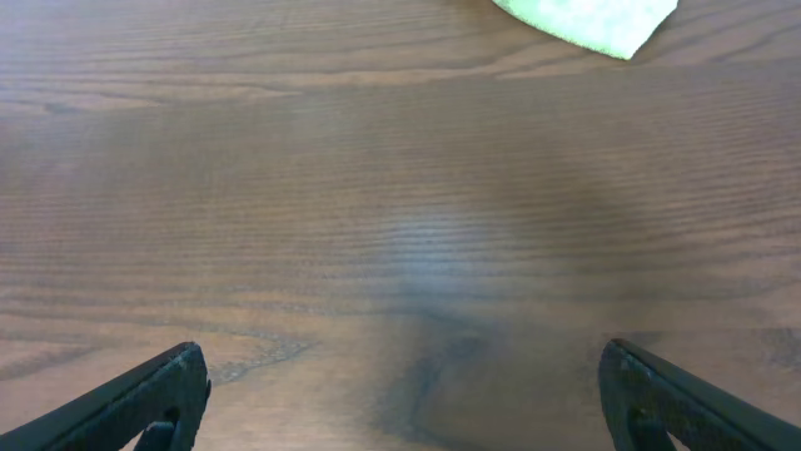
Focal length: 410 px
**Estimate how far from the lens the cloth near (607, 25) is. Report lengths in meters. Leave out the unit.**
0.269

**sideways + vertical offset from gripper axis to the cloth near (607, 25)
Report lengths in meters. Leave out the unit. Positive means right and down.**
(+0.139, -0.080)

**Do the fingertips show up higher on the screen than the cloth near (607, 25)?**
no

